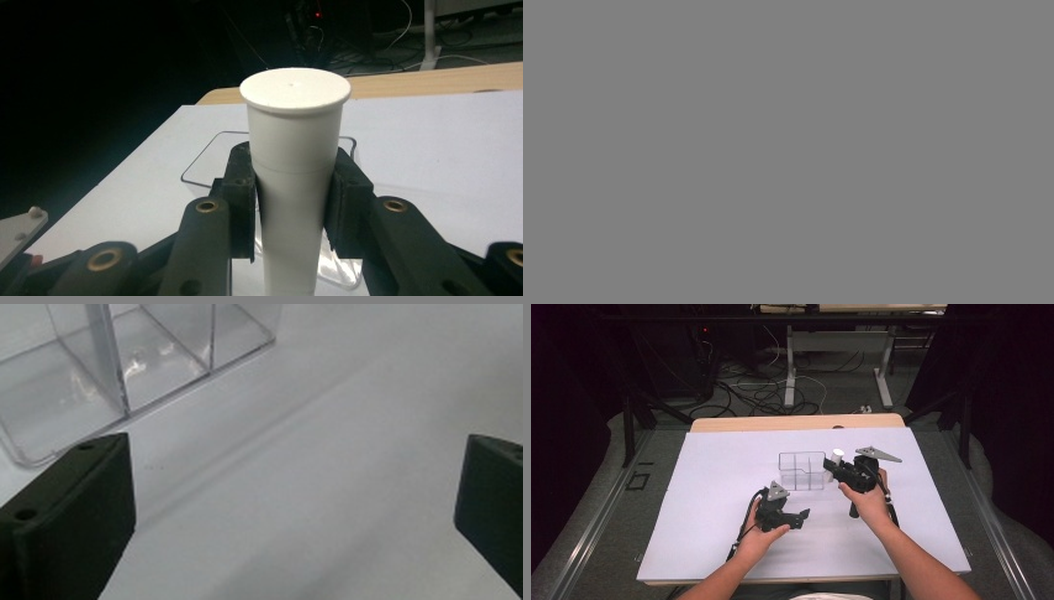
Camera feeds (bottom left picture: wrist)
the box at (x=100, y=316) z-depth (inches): 4.9
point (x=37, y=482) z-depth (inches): 3.1
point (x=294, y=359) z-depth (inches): 7.8
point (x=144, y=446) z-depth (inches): 6.3
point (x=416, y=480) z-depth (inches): 6.5
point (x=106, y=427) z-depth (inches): 6.3
